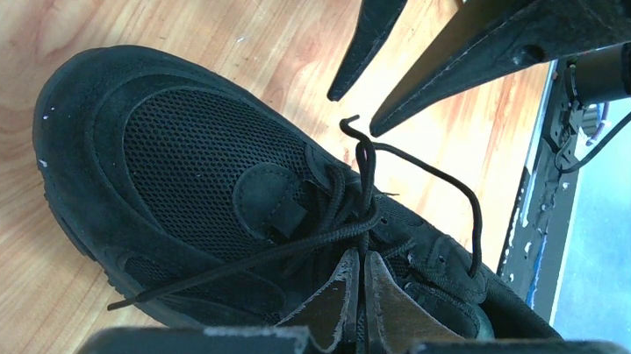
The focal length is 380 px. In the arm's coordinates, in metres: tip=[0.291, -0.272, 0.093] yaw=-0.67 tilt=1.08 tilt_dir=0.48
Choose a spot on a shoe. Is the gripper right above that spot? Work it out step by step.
Shoe: at (218, 214)
Going straight down, the gripper lands at: (270, 249)
Offset right in the picture ≈ -0.051 m
Offset up in the picture ≈ 0.016 m
Picture right, in the arm's axes = (cos(yaw), sin(yaw)) = (cos(-0.67), sin(-0.67)) = (0.784, -0.621)
Picture up, in the arm's axes = (-sin(yaw), cos(yaw)) = (0.621, 0.784)
Move = offset right × picture right + offset up × picture up = -0.051 × (0.784, -0.621) + 0.016 × (0.621, 0.784) = (-0.030, 0.044) m
New position = tip + move = (0.291, -0.272) + (-0.030, 0.044) = (0.261, -0.228) m
Distance to move = √((-0.030)² + 0.044²) = 0.053 m
Lined up (within 0.02 m)? 0.053 ≥ 0.02, so no
